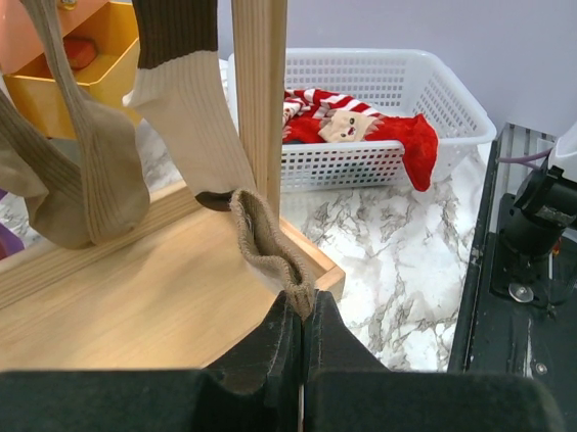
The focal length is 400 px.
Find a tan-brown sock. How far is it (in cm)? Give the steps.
Pixel: (267, 250)
Endpoints: (252, 265), (288, 243)
Size in the image = √((288 - 252)² + (265 - 243)²) = 42 px
Physical size ≈ 1.4 cm
Depth = focal length · physical size / size in the image = 400 · 1.4 / 42 = 13.3 cm
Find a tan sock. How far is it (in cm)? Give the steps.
Pixel: (33, 171)
Endpoints: (14, 193), (58, 150)
Size in the image = √((58 - 14)² + (193 - 150)²) = 62 px
Physical size ≈ 4.9 cm
Depth = focal length · physical size / size in the image = 400 · 4.9 / 62 = 31.6 cm
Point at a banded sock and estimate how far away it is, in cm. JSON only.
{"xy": [178, 96], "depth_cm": 31.8}
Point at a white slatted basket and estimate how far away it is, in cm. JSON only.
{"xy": [403, 82], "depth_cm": 70.6}
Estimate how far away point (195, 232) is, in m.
0.50
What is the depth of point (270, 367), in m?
0.08
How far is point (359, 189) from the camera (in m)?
0.59
